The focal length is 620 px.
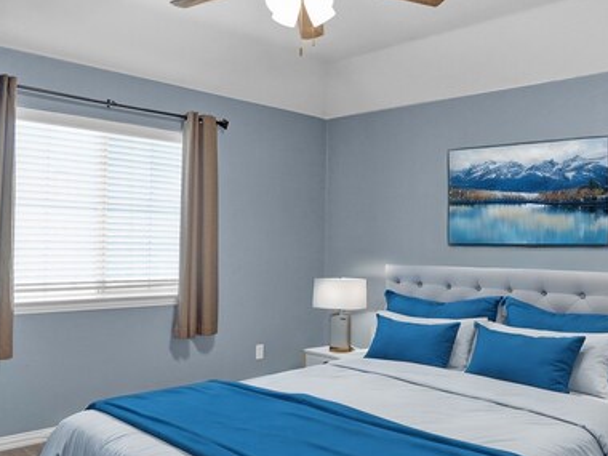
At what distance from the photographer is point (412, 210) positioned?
5006 millimetres

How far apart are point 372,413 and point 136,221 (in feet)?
7.55

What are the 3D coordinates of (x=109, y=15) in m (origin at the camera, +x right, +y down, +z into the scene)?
(-1.29, -1.41, 4.03)

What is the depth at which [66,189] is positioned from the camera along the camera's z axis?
13.1 ft

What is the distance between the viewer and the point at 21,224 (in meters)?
3.77

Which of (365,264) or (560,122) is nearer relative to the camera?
(560,122)

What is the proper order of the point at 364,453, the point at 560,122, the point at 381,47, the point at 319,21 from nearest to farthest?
the point at 364,453
the point at 319,21
the point at 560,122
the point at 381,47

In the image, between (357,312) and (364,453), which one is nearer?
(364,453)

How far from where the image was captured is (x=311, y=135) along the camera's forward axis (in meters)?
5.57

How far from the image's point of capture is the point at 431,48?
4799mm

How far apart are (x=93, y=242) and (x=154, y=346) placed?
89 cm

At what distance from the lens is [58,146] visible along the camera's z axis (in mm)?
3940

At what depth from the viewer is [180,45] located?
447 centimetres

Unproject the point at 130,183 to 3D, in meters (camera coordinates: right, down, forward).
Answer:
(-1.23, -0.32, 4.33)

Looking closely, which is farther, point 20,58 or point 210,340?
point 210,340

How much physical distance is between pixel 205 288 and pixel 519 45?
109 inches

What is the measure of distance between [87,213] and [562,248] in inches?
124

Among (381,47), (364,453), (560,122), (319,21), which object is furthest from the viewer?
(381,47)

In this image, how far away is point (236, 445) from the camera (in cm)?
237

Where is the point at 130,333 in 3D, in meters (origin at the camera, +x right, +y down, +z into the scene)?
(-1.23, 0.74, 4.32)

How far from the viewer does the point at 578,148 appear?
4.14m

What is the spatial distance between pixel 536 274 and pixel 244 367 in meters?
2.32

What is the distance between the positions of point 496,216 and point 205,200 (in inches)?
82.4
